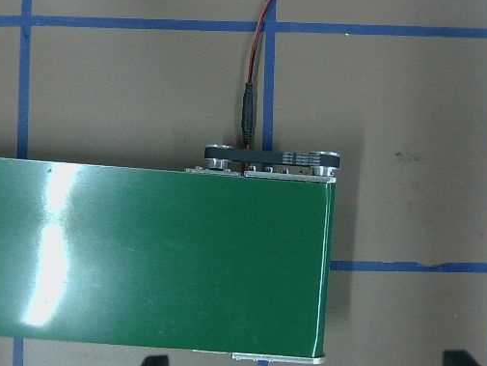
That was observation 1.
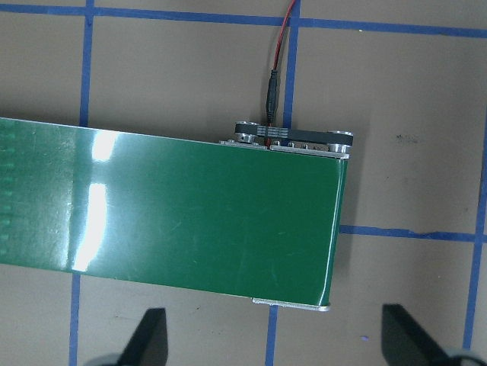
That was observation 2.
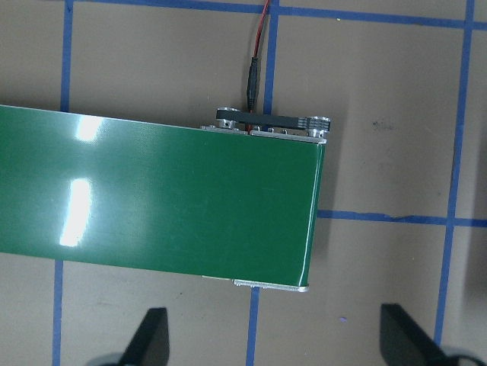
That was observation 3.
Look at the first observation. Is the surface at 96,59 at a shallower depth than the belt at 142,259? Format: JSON {"answer": false}
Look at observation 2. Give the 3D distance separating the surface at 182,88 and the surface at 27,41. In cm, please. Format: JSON {"answer_cm": 19.4}
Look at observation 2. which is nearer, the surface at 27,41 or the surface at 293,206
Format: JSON {"answer": "surface at 293,206"}
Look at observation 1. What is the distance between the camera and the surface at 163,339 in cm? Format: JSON {"answer_cm": 38.5}
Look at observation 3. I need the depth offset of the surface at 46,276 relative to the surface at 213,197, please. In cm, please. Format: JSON {"answer_cm": 6.9}
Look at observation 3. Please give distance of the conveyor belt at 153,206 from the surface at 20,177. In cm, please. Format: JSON {"answer_cm": 14.0}
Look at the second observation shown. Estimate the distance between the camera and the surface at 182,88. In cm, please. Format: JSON {"answer_cm": 41.9}
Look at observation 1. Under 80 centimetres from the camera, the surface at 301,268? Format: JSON {"answer": true}
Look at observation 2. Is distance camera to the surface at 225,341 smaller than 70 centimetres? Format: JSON {"answer": true}
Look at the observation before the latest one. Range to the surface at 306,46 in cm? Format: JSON {"answer_cm": 41.3}
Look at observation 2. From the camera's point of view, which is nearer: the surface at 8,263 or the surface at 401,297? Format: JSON {"answer": "surface at 8,263"}
